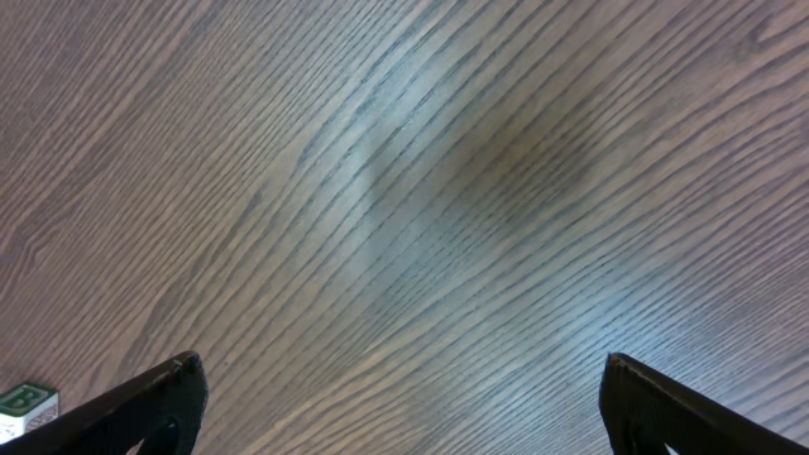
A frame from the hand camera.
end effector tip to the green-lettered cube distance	36 cm.
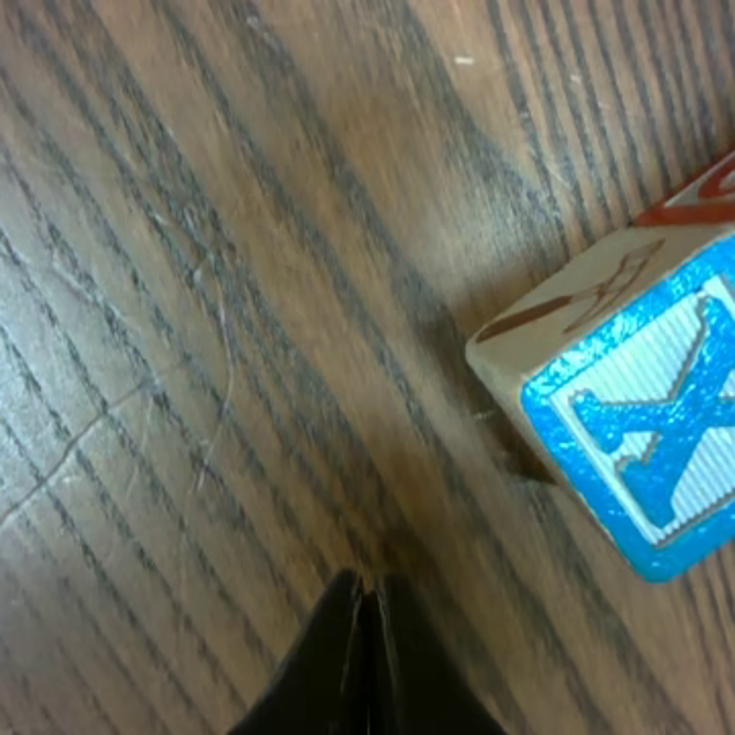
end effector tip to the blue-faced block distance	5 cm.
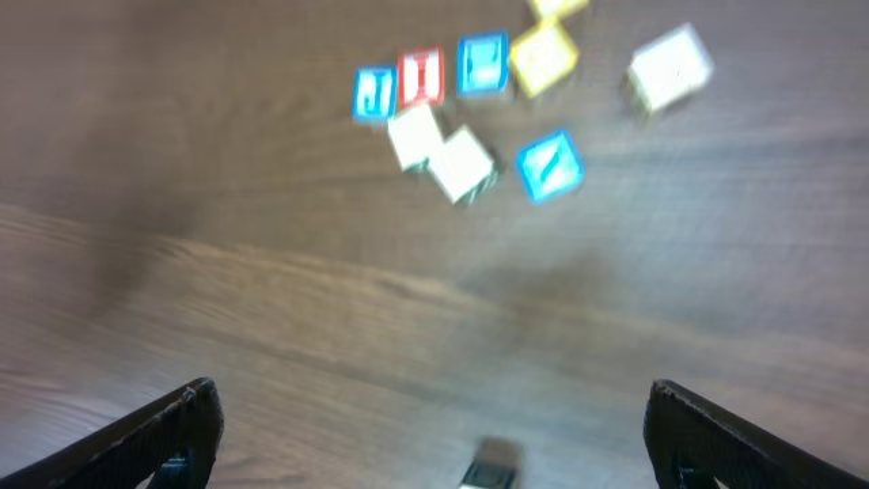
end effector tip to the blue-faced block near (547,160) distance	18 cm.
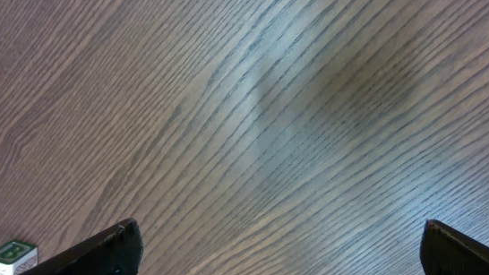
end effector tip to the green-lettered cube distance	35 cm.
